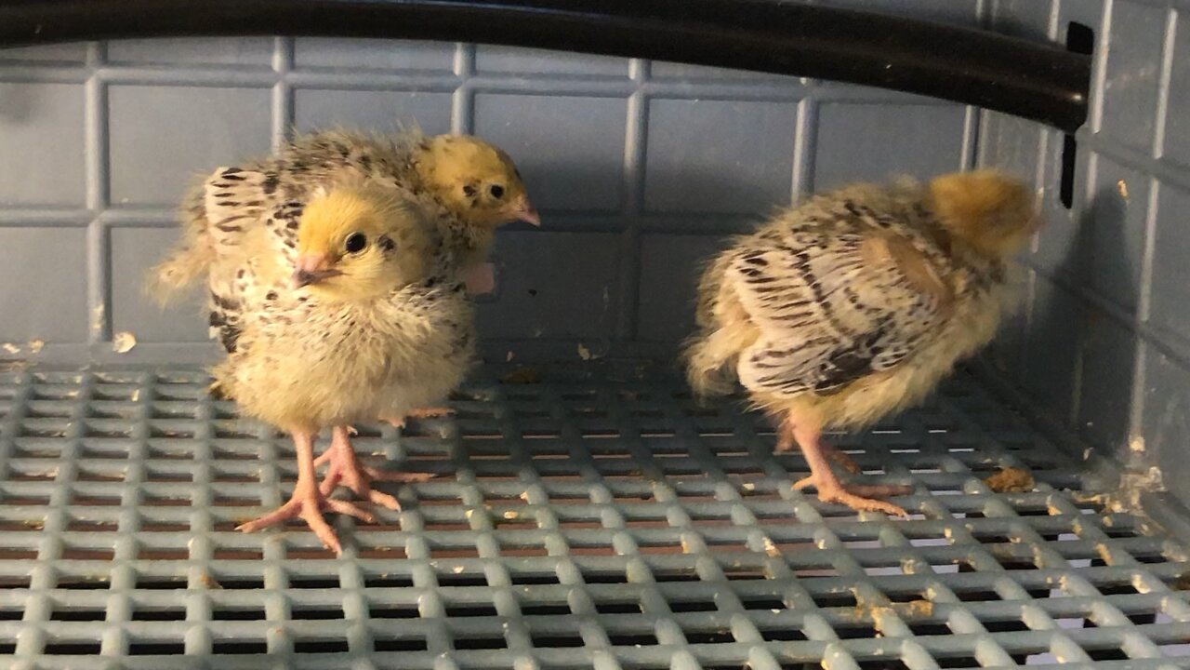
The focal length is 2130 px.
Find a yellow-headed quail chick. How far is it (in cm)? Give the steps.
Location: (393, 162)
Endpoints: (186, 223), (522, 180)
Apparent size = √((522 − 186)² + (223 − 180)²) = 339 px
True size ≈ 7.8 cm
Depth = focal length × true size ÷ apparent size = 2130 × 7.8 ÷ 339 = 49.0 cm
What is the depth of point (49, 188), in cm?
50.9
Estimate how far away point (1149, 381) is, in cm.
46.0
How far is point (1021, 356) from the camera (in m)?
0.521
